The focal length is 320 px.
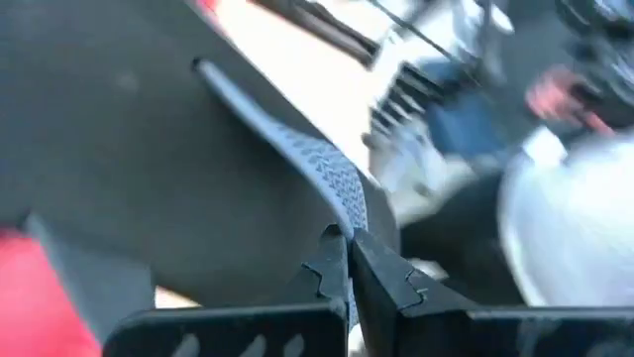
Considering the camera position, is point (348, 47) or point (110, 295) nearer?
point (110, 295)

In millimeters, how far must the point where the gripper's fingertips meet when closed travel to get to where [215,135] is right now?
71

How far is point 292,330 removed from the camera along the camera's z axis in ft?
0.116

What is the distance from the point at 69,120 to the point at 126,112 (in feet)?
0.058

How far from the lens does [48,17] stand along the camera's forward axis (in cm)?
10.1

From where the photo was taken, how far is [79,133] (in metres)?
0.113

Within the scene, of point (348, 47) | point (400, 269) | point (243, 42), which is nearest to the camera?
point (400, 269)

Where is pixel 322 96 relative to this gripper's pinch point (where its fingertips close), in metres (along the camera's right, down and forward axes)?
(-0.004, -0.195, 0.551)

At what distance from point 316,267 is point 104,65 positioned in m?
0.103

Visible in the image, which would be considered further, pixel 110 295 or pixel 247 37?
pixel 247 37

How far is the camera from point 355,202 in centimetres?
11.4

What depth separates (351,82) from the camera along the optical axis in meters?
0.723

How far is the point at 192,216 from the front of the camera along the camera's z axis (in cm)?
13.7

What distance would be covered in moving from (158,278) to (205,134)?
0.210 feet

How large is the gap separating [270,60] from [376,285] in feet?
2.001

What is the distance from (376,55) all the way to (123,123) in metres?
0.726

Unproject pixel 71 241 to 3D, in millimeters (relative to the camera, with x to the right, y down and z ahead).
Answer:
(-92, 22, 118)

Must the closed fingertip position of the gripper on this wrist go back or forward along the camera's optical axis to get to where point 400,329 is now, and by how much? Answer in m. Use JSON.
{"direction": "back", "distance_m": 0.050}

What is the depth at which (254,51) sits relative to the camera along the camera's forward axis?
60.1 cm

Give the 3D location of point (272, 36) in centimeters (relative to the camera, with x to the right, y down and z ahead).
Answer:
(-9.3, -29.2, 63.9)

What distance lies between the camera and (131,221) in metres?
0.127

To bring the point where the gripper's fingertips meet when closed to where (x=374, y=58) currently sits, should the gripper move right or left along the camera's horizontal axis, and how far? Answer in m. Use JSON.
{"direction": "right", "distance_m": 0.121}

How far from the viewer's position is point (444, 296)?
61 mm

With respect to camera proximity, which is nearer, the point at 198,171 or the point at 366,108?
the point at 198,171

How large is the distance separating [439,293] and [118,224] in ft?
0.394

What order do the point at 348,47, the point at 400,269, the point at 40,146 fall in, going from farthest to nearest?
1. the point at 348,47
2. the point at 40,146
3. the point at 400,269

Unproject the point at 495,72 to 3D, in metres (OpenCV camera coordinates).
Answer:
(0.425, -0.263, 0.767)
